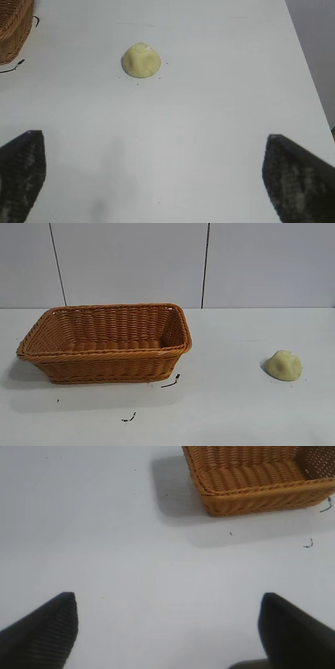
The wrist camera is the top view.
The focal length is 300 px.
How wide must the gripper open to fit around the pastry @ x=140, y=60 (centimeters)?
5.6 centimeters.
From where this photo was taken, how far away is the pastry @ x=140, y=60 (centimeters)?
46.1 centimeters.
